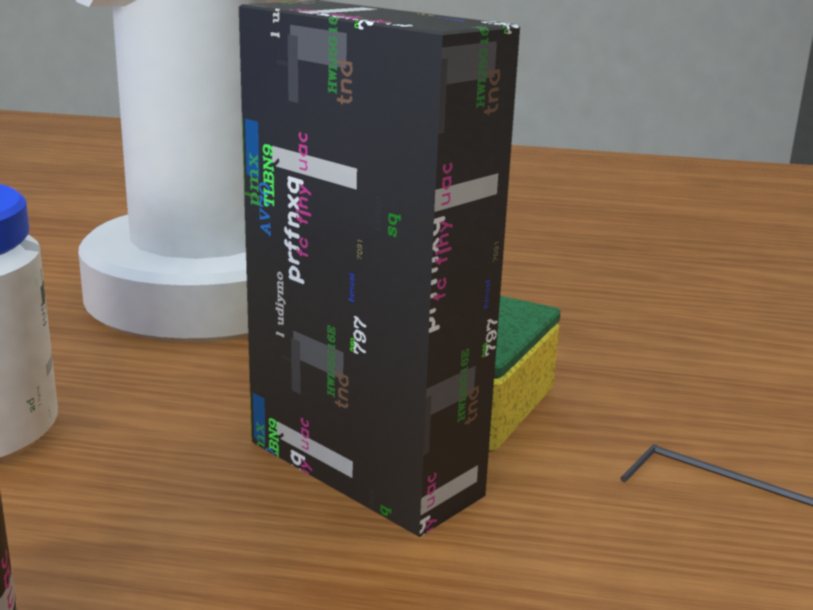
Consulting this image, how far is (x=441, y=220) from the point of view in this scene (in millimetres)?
292

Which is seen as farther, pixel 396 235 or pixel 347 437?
pixel 347 437

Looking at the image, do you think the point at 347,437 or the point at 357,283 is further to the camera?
the point at 347,437

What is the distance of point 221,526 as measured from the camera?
334 mm

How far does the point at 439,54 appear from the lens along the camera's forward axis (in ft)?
0.89

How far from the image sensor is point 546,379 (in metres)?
0.43

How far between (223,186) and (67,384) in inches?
4.63

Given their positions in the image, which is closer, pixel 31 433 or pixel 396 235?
pixel 396 235

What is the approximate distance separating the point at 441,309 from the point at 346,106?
6.9 cm

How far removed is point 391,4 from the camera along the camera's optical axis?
10.895 ft

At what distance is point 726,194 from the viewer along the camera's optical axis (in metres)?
0.76

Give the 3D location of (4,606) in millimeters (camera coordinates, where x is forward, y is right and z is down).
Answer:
(258, -106, 79)

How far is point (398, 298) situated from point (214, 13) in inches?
7.99

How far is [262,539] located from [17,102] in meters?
3.84

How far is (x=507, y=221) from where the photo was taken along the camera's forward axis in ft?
2.21

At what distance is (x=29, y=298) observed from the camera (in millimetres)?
356

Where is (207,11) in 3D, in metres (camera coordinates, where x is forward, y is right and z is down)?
(0.440, -0.089, -0.131)
